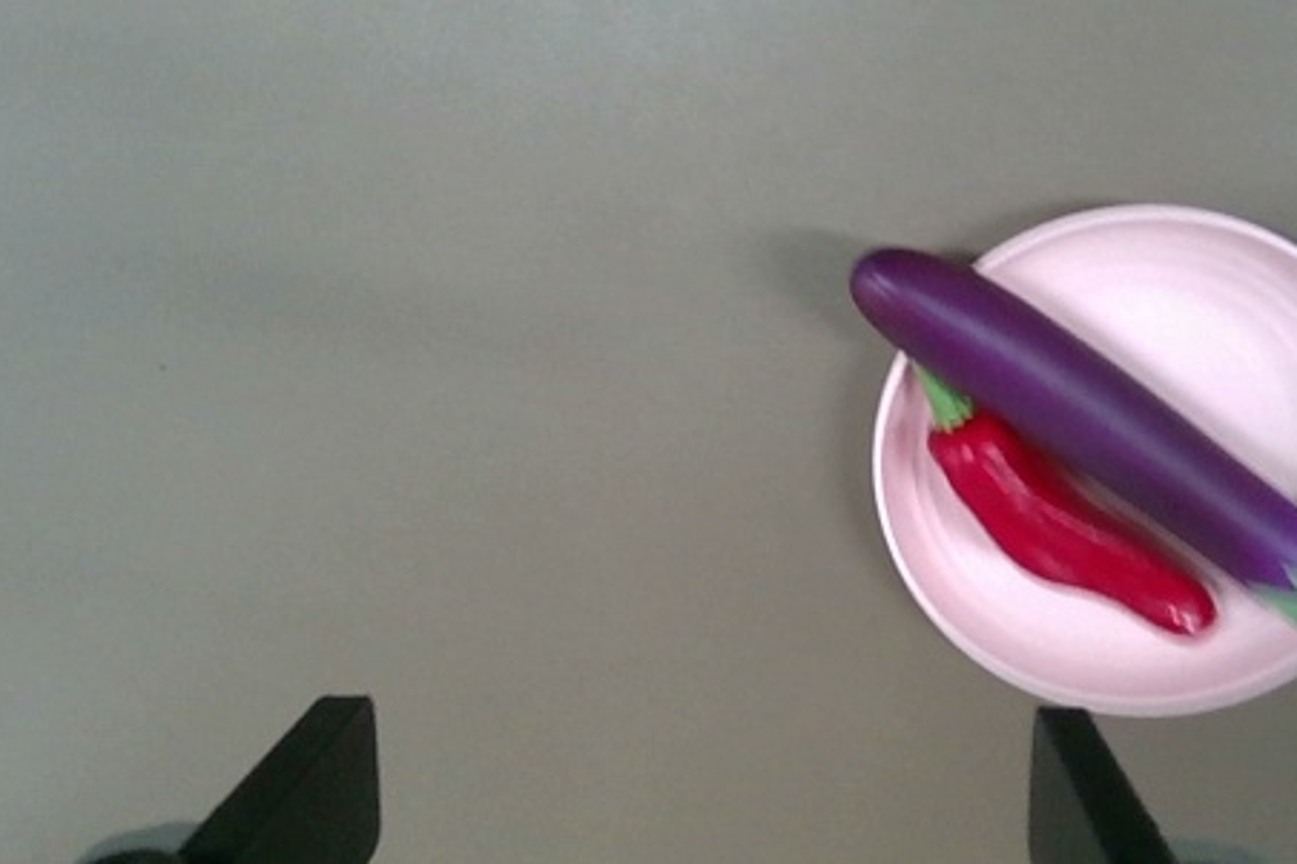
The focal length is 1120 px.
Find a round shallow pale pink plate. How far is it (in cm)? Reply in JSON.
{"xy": [1235, 322], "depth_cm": 41.9}
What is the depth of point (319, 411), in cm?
50.5
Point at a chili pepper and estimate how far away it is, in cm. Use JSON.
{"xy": [1043, 523], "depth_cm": 40.8}
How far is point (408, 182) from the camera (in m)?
0.47
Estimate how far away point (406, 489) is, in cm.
50.5
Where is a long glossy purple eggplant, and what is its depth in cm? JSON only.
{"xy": [942, 311], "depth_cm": 37.2}
